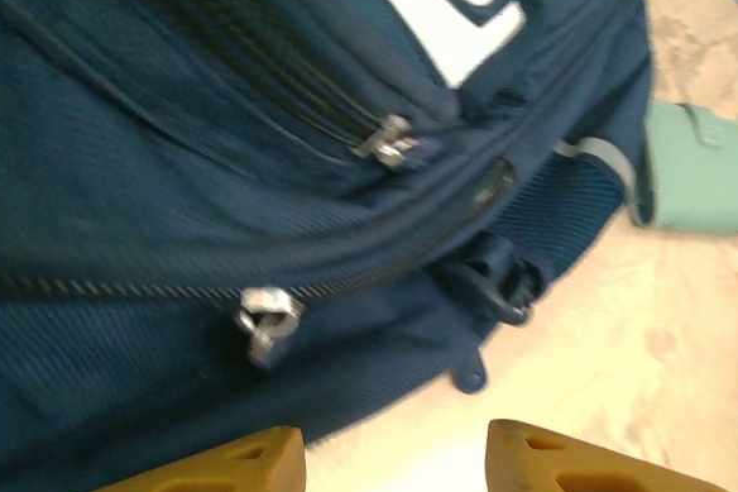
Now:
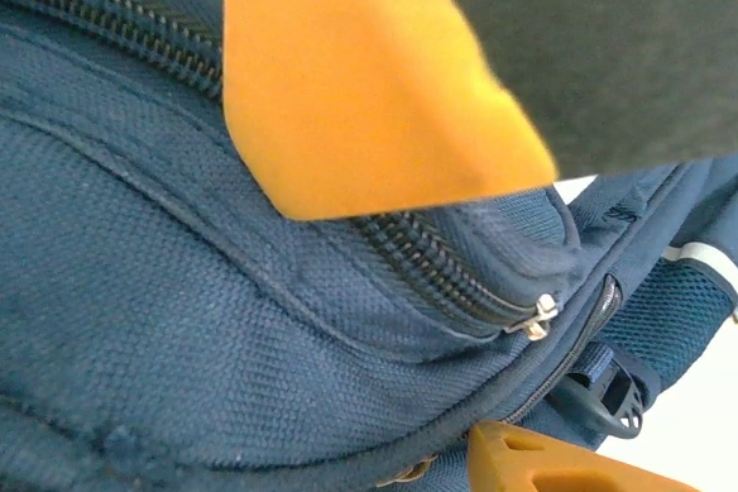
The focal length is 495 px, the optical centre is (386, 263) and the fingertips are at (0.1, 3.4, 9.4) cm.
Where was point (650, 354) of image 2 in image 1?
[544, 243]
